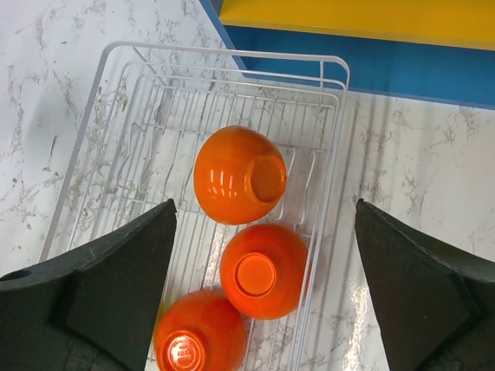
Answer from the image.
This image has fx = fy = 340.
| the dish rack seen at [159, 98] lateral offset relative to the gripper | Left by 165 mm. |
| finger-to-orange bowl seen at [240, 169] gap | 201 mm. |
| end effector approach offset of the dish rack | 338 mm. |
